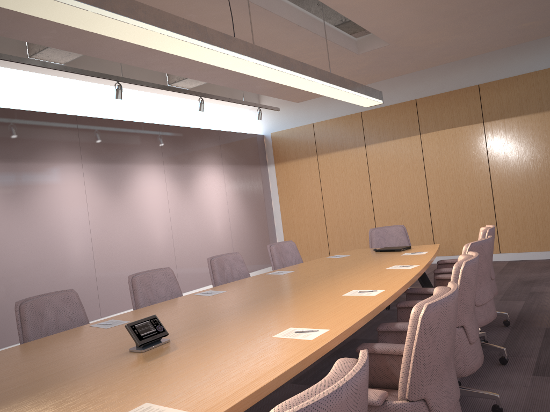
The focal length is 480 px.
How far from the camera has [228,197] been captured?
9.41 m

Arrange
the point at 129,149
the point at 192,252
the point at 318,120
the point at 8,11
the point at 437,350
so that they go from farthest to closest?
the point at 318,120 > the point at 192,252 > the point at 129,149 > the point at 8,11 > the point at 437,350

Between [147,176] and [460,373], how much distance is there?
6.18 metres

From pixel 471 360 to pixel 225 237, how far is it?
688 cm

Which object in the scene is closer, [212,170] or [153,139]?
[153,139]

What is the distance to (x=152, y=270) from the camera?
4.36m

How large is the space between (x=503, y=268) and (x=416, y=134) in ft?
9.29

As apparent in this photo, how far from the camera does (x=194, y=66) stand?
17.8ft

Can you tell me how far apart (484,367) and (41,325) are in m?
3.22

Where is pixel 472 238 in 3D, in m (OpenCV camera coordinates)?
(3.47, 0.58, 8.35)

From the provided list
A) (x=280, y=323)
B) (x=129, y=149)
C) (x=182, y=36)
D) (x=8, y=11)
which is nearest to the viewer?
(x=280, y=323)

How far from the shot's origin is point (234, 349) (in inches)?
85.7

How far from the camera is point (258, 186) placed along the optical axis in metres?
10.3

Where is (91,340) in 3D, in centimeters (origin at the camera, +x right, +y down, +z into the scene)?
(-105, 77, 271)

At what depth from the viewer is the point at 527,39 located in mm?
6040

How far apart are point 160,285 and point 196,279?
4195 mm

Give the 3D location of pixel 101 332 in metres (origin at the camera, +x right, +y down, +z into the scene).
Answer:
(-1.05, 0.77, 2.89)

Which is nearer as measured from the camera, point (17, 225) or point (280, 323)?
point (280, 323)

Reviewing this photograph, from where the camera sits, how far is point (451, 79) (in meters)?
8.38

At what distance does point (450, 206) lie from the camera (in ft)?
28.0

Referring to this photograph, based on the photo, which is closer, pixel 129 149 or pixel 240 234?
pixel 129 149

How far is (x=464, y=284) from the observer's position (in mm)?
2617

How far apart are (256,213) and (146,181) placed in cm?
299
